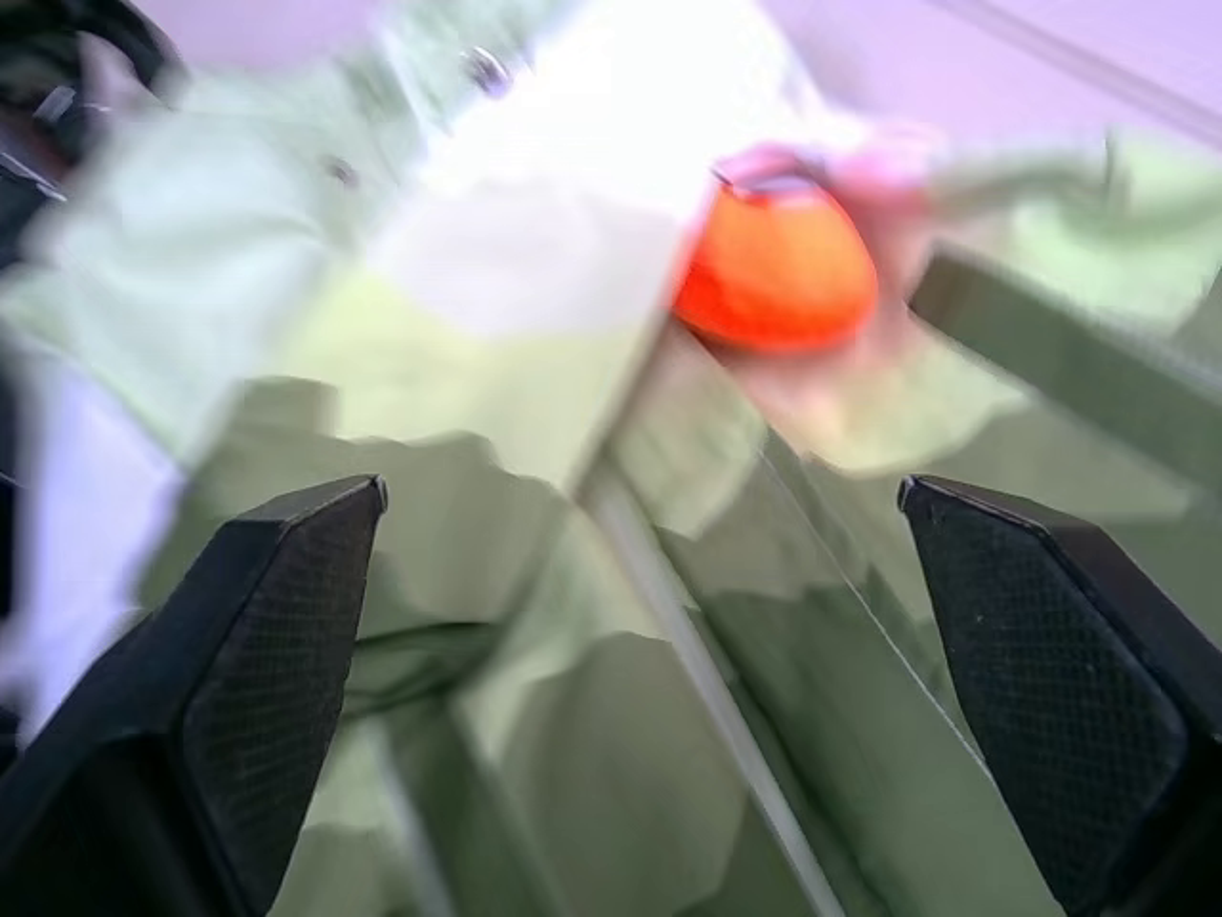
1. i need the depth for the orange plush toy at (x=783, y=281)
That's 20 centimetres.
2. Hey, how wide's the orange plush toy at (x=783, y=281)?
About 5 centimetres across.
